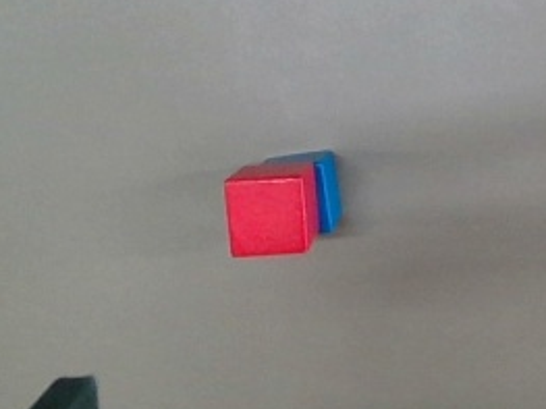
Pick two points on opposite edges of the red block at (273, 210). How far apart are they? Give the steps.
True size ≈ 5.5 cm
Endpoints: (227, 210), (316, 210)
Size in pixels = 316 − 227 = 89 px
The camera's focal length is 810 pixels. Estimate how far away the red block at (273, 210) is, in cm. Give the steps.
Distance from the camera = focal length × true size / size in pixels = 810 × 5.5 / 89 = 50.1 cm
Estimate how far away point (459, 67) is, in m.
0.57
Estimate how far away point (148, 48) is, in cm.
58.2
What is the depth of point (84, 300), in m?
0.60
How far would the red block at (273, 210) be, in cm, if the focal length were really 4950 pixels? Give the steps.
Distance from the camera = focal length × true size / size in pixels = 4950 × 5.5 / 89 = 305.9 cm
